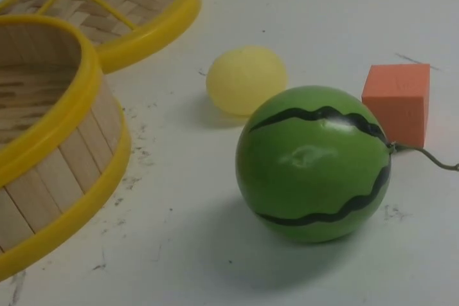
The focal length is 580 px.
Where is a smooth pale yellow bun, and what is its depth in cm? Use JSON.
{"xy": [247, 77], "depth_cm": 37.9}
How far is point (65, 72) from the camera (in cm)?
41.1
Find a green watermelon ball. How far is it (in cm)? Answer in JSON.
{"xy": [312, 146], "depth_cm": 25.5}
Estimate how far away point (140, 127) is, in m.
0.41
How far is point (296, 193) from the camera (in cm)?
25.9
